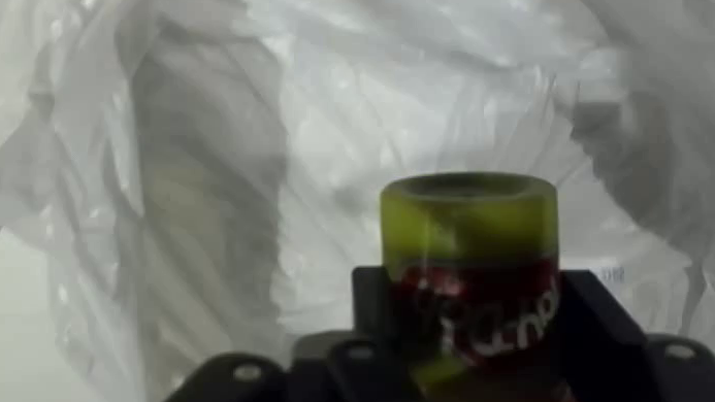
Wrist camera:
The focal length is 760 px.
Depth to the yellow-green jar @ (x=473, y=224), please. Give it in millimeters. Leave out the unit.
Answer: 145
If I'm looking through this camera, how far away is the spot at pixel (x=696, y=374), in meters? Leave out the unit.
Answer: 0.121
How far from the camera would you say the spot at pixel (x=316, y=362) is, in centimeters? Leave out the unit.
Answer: 13.0
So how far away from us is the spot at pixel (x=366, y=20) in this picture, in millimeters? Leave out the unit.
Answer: 269
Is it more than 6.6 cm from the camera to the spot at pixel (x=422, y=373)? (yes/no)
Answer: yes
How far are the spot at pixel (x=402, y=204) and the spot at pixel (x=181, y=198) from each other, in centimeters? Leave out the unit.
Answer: 15.8
